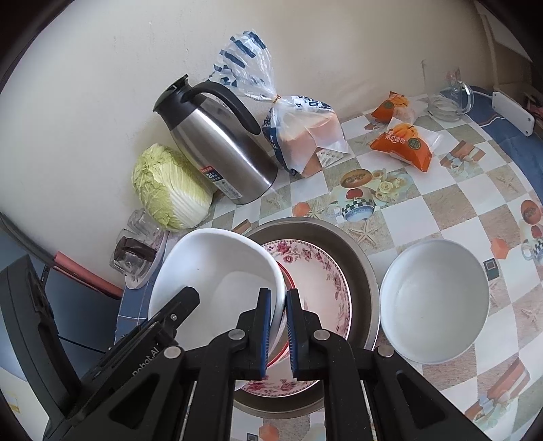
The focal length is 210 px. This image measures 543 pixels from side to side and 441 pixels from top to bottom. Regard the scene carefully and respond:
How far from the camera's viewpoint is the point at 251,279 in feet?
0.524

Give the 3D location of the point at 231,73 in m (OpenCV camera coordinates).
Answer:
(-0.066, -0.250, 0.237)

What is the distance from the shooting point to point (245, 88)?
9.96 inches

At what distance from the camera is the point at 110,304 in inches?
42.19

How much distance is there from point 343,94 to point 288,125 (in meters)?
0.202

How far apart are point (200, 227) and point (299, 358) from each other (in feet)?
1.495

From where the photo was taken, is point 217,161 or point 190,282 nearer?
point 190,282

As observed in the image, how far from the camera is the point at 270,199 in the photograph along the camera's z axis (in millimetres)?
389

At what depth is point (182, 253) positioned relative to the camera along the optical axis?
0.496ft

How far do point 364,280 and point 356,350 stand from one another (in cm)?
11.5

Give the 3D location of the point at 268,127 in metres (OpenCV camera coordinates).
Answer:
(-0.012, -0.189, 0.314)

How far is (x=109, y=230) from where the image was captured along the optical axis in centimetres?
70.2

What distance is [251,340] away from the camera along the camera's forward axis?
0.255ft

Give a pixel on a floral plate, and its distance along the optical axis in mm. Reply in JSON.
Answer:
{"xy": [322, 282], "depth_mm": 219}

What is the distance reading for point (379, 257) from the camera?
232 millimetres

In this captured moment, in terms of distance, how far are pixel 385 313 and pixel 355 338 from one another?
3.4 cm

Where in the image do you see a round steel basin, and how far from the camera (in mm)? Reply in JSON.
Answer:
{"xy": [356, 258], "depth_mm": 187}

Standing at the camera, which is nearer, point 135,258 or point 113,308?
point 135,258

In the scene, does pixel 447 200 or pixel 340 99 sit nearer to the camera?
pixel 447 200
